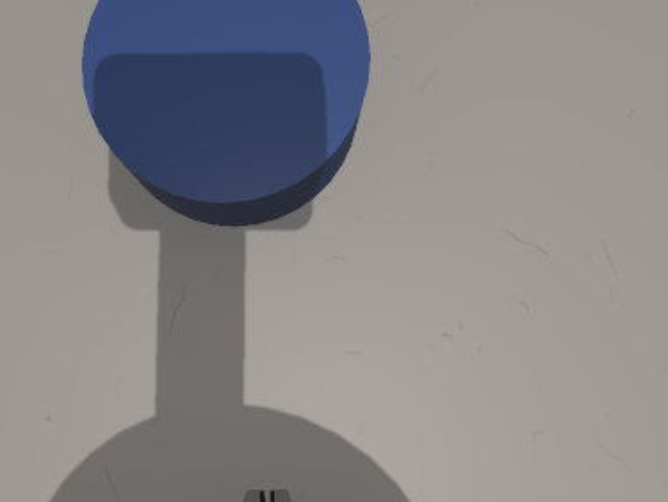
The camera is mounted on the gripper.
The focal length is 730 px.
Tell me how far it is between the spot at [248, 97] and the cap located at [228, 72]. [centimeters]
0.6 cm
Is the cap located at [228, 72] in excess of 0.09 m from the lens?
yep
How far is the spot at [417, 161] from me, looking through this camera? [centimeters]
16.6 cm
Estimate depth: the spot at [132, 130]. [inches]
5.4 in
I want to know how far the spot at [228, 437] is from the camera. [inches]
6.1 in
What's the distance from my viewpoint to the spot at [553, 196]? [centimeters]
16.6 cm
